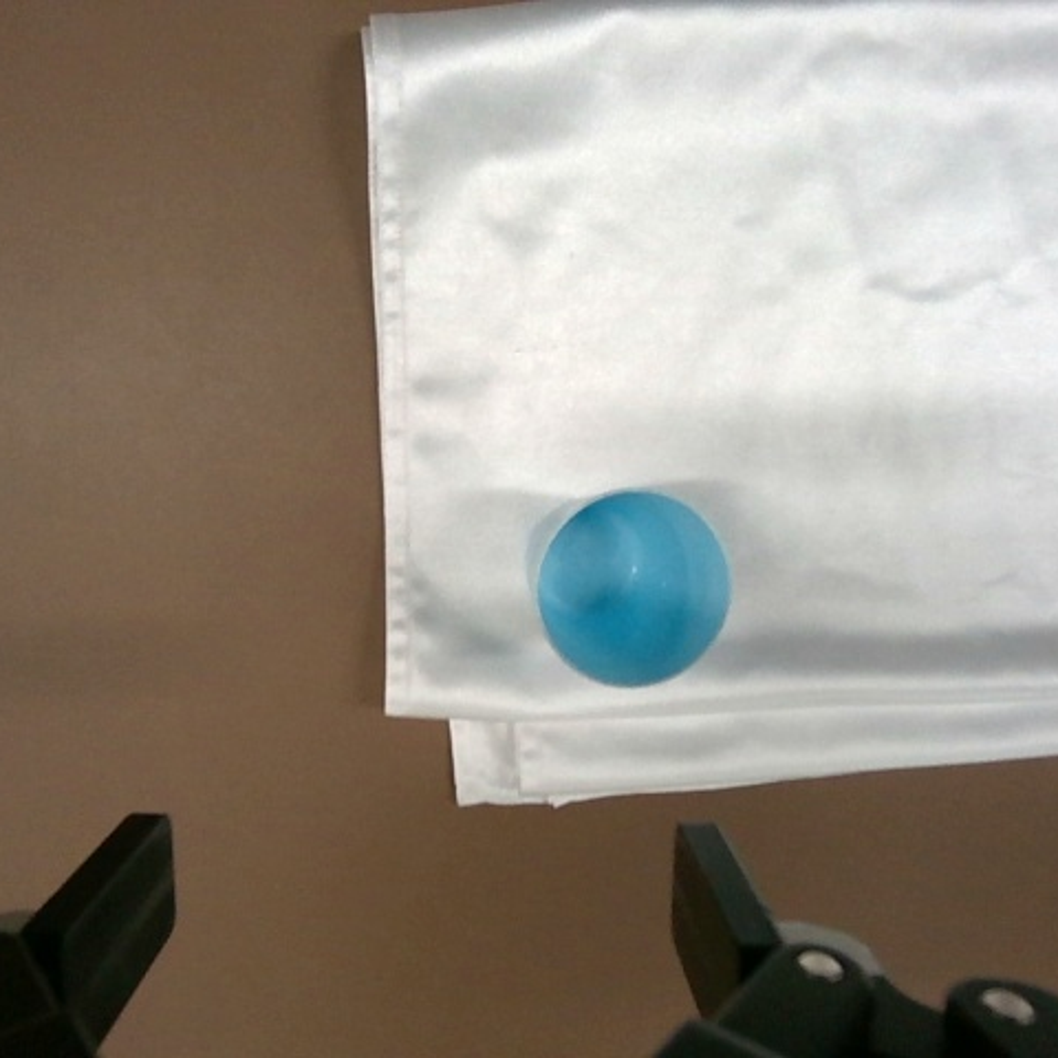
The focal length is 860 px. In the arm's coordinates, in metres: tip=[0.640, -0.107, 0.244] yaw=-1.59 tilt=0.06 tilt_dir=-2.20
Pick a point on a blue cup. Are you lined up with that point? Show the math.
Blue cup: pixel (635, 578)
Spot straight below the gripper: (433, 613)
Gap right in the image ≈ 0.091 m
Gap up in the image ≈ 0.016 m
Image right, in the arm's axes = (cos(yaw), sin(yaw)) = (cos(-1.59), sin(-1.59)) = (-0.019, -1.000)
Image up, in the arm's axes = (-sin(yaw), cos(yaw)) = (1.000, -0.019)
Move = gap right · image right + gap up · image up = 0.091 · (-0.019, -1.000) + 0.016 · (1.000, -0.019) = (0.014, -0.091) m
New position = tip + move = (0.640, -0.107) + (0.014, -0.091) = (0.654, -0.198) m
Length of the move = √(0.014² + (-0.091)²) = 0.092 m
Lined up (within 0.02 m)? 0.092 ≥ 0.02, so no
